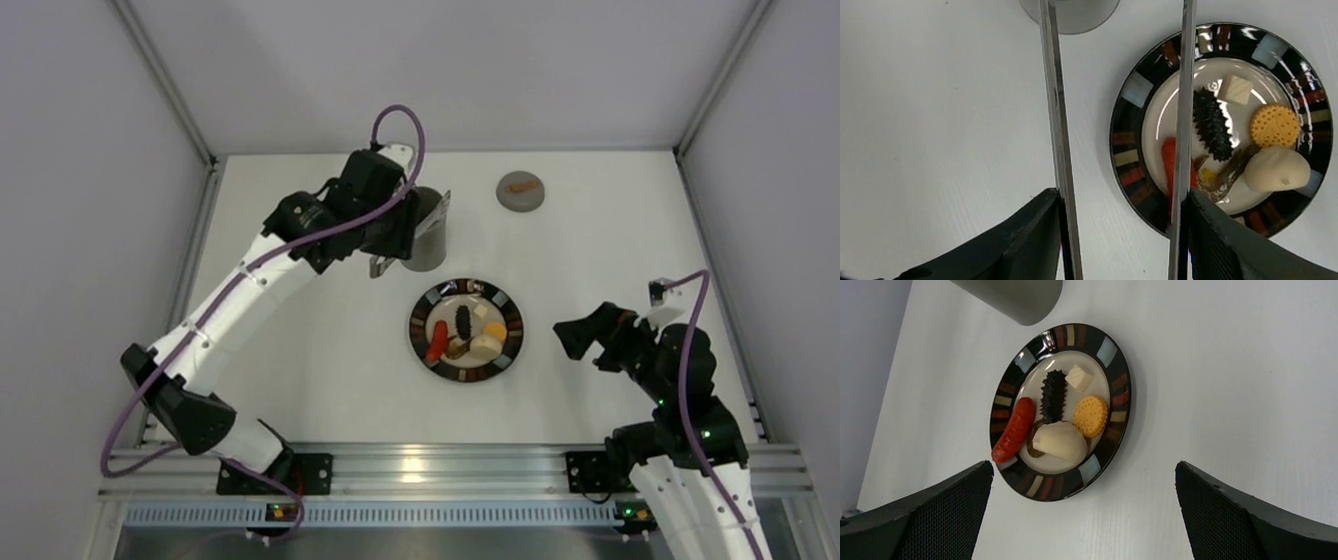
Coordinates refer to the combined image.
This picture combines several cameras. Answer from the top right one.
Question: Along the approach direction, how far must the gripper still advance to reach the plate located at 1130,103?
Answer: 0.200 meters more.

